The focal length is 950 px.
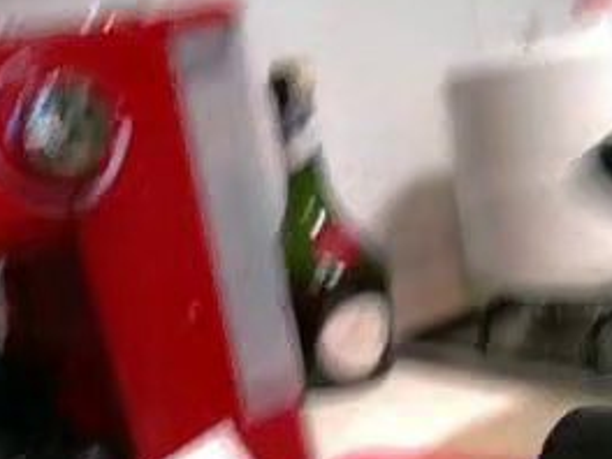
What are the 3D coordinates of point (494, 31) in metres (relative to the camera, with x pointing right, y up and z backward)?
(0.167, 0.177, -0.916)

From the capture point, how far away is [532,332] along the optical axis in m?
0.709

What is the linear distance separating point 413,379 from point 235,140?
10.43 inches

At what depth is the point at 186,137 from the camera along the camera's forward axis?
490mm

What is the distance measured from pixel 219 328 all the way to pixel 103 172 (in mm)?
103

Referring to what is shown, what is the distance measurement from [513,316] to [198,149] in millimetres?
352

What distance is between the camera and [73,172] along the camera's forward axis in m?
0.449

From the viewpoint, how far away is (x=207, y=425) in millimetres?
490

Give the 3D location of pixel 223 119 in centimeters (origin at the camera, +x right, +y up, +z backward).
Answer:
(-4.6, 5.8, -51.4)

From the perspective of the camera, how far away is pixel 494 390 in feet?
2.130

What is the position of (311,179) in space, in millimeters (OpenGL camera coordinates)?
(2, 34, -696)

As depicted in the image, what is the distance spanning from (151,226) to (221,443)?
0.120 metres

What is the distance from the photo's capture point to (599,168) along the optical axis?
26.9cm

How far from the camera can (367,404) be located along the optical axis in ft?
2.165

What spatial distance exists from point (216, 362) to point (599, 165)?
271mm

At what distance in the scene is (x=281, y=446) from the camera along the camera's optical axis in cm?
51.8

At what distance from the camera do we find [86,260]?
0.463m
